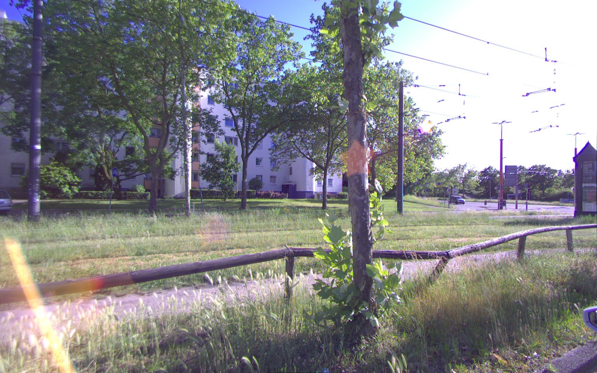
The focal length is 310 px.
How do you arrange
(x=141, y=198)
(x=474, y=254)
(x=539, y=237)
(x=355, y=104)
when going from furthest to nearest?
(x=141, y=198), (x=539, y=237), (x=474, y=254), (x=355, y=104)

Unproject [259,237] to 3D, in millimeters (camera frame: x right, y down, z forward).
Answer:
(-1148, 1298, 8583)

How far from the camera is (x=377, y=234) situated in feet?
32.9

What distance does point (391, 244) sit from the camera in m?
7.26

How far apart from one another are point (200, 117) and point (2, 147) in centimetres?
2587

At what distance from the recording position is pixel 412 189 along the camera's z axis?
66818 mm

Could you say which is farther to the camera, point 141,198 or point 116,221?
point 141,198

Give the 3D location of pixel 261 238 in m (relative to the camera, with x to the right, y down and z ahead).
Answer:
(-1.10, 1.34, 8.55)

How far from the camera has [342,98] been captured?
2791 mm

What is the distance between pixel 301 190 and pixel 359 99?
47.3 metres

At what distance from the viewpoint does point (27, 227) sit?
884 cm

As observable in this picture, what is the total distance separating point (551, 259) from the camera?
17.6 ft

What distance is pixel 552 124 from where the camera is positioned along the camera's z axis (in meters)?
16.7

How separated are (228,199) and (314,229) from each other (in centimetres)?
2475

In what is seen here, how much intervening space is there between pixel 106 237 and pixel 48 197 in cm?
2620

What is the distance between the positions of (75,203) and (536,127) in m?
31.7

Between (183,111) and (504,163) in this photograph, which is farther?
(504,163)

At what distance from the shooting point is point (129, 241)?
733cm

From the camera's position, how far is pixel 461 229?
11714 millimetres

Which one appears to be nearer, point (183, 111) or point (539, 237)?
point (539, 237)

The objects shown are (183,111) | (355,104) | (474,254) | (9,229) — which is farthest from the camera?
(183,111)

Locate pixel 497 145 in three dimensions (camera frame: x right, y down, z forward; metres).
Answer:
(29.50, -6.17, 46.02)

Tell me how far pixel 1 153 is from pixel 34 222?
1229 inches
